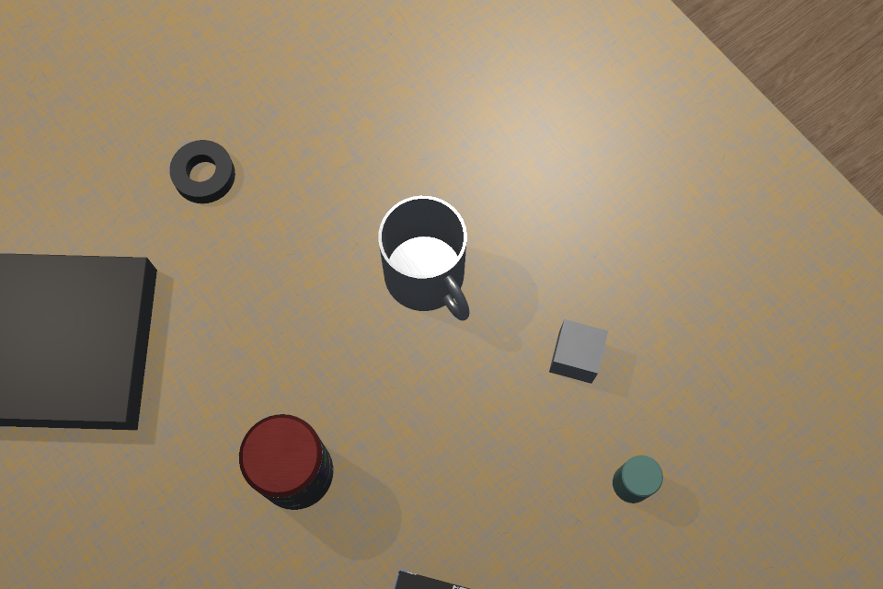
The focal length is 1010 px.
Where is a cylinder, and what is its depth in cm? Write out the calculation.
Location: (637, 479)
Edge pixels: (622, 464), (652, 494)
Span in pixels = sqrt((652 - 622)^2 + (494 - 464)^2) = 42 px
Actual span: about 3.8 cm
Depth = focal length * actual span / span in pixels = 1010 * 3.8 / 42 = 91.4 cm
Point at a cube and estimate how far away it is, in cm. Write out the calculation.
Location: (579, 352)
Edge pixels: (571, 377), (585, 325)
Span in pixels = sqrt((585 - 571)^2 + (377 - 325)^2) = 54 px
Actual span: about 5.4 cm
Depth = focal length * actual span / span in pixels = 1010 * 5.4 / 54 = 101.0 cm
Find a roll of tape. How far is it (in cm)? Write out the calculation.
Location: (195, 157)
Edge pixels: (188, 144), (216, 200)
Span in pixels = sqrt((216 - 188)^2 + (200 - 144)^2) = 63 px
Actual span: about 7.0 cm
Depth = focal length * actual span / span in pixels = 1010 * 7.0 / 63 = 112.2 cm
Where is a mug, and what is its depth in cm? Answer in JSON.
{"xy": [425, 250], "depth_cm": 106.8}
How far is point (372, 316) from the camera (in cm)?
105.0
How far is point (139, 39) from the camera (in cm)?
115.1
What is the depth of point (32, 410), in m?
0.977
